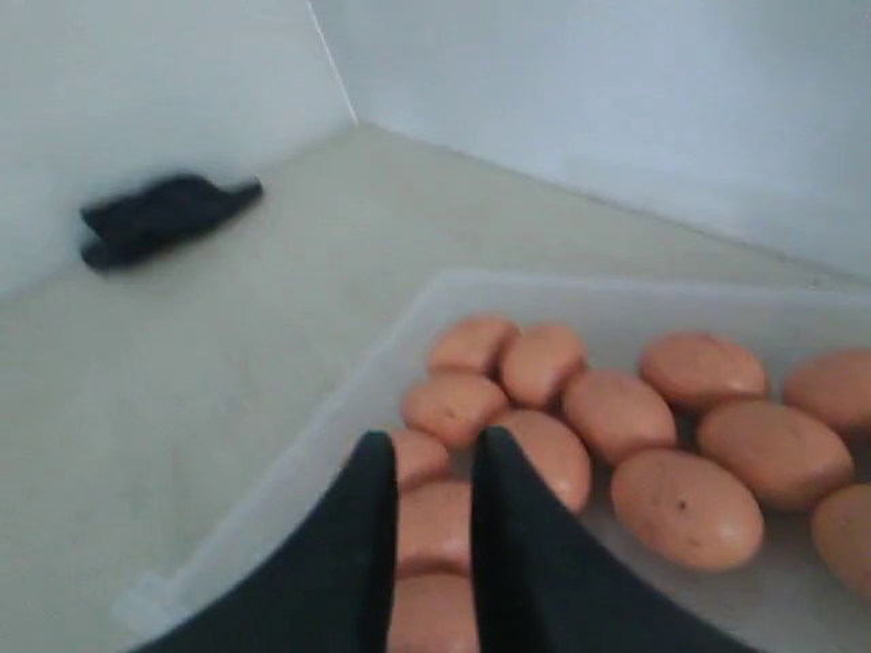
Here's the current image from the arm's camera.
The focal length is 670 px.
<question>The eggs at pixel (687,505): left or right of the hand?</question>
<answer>Right</answer>
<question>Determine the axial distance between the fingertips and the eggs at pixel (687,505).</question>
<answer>10.5 centimetres</answer>
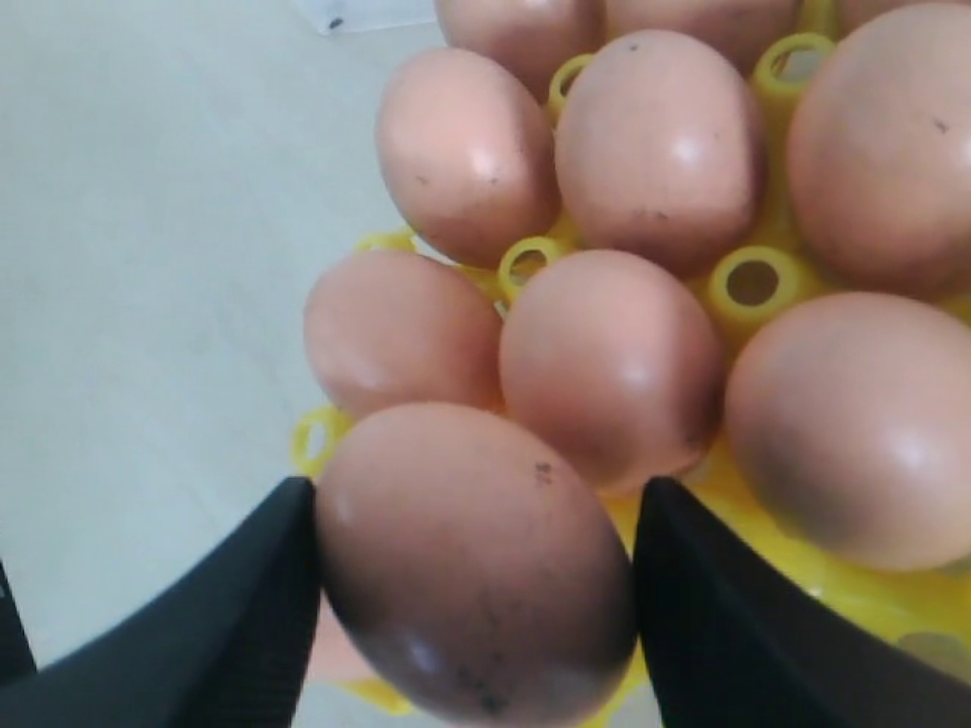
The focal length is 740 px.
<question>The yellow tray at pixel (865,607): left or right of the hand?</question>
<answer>Right</answer>
